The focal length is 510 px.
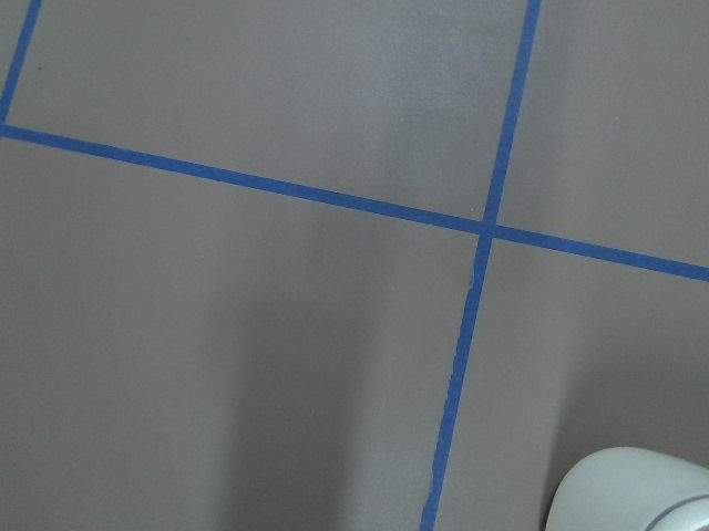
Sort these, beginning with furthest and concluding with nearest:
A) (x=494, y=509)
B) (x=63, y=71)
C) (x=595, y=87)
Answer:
(x=63, y=71) > (x=595, y=87) > (x=494, y=509)

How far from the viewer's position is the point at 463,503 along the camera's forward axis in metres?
0.37

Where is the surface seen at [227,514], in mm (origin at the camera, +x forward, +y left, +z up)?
(374, 94, -184)

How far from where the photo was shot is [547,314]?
37.6 centimetres

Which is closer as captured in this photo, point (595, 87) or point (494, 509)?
point (494, 509)

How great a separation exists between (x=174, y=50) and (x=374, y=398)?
0.32 meters

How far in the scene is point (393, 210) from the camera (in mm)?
390

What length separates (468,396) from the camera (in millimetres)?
373

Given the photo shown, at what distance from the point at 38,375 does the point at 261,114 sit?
266mm

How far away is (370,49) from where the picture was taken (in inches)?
15.91

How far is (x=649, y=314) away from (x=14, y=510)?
49.4 centimetres

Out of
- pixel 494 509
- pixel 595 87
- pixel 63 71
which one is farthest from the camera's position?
pixel 63 71

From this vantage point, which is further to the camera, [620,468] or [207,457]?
[207,457]

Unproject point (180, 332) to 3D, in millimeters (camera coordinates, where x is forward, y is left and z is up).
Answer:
(390, 134, -52)

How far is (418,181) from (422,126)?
44 mm

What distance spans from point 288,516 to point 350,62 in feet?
1.14

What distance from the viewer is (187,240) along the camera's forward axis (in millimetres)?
397

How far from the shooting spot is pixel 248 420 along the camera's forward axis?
1.249 ft

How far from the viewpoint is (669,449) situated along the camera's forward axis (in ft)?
1.19

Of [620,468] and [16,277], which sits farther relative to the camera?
[16,277]

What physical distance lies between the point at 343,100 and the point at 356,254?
12.3 cm

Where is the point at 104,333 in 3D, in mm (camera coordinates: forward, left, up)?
(393, 193, -54)

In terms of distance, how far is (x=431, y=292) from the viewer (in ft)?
1.25
